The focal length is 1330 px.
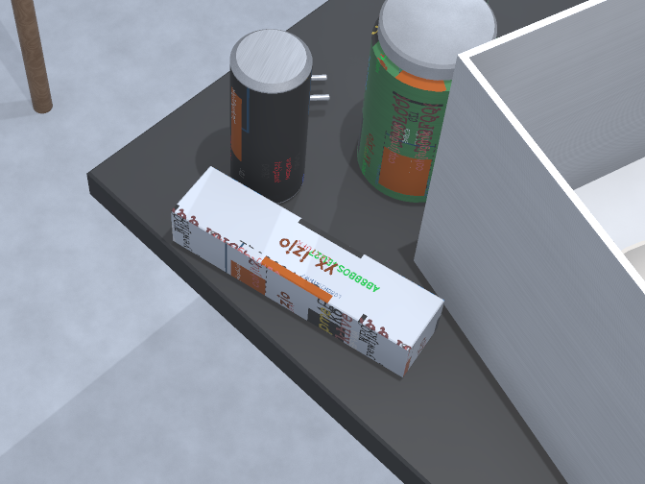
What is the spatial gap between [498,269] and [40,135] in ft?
3.936

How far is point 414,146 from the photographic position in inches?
35.19

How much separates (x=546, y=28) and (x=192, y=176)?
12.02 inches

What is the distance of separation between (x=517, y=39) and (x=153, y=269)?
1.086 meters

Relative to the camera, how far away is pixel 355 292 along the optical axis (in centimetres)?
86.8

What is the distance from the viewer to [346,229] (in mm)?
941

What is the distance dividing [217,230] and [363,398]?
0.147 m

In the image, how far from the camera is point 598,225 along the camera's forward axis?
0.687 meters

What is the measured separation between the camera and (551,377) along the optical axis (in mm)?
804

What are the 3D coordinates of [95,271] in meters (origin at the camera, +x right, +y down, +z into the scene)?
(-0.301, 0.039, 1.771)

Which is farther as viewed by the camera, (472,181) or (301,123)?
(301,123)

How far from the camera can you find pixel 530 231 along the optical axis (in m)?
0.752

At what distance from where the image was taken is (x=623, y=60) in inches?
33.24

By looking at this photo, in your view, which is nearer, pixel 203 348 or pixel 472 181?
pixel 472 181

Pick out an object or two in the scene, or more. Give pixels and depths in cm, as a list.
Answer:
- can (270, 112): 85.4 cm
- box (306, 270): 87.5 cm
- jar (414, 87): 84.5 cm

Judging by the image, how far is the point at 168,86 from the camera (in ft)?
6.381

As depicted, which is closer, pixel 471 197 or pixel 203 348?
pixel 471 197

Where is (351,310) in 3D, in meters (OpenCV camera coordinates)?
(0.019, 0.044, 0.861)
